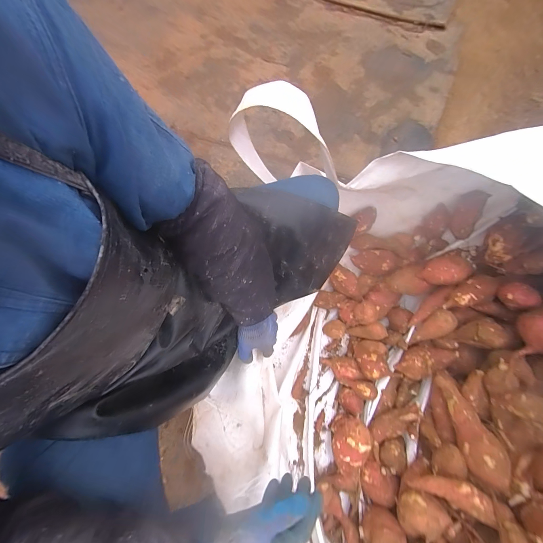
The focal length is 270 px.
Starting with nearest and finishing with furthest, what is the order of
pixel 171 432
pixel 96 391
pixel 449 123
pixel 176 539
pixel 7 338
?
pixel 7 338
pixel 176 539
pixel 96 391
pixel 171 432
pixel 449 123

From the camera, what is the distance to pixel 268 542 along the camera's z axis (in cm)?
29.4

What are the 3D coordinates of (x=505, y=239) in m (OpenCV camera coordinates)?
(0.545, -0.074, 0.627)

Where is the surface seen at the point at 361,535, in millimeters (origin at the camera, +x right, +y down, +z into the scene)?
(213, 626, 637)

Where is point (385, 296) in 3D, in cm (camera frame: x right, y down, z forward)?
(34.9, 7.6, 82.7)

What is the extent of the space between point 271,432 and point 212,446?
5.72 inches

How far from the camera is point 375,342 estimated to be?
81.8 centimetres

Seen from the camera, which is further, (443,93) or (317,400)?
(443,93)

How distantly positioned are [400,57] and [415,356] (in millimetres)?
1489

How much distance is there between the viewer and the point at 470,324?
65.7 centimetres

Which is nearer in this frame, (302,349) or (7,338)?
(7,338)

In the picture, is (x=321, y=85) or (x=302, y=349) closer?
(x=302, y=349)

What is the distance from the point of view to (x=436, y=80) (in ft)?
4.167

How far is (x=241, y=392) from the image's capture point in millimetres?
642

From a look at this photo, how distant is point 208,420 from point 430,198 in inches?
33.66

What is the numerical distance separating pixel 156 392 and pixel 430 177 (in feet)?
2.523

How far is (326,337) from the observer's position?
2.826ft

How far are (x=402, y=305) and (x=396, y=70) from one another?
3.946ft

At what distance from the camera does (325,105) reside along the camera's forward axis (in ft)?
3.910

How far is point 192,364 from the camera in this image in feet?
1.719

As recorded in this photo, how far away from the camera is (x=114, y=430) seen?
383mm

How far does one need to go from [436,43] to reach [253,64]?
0.946 meters

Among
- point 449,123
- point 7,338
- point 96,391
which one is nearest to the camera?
point 7,338
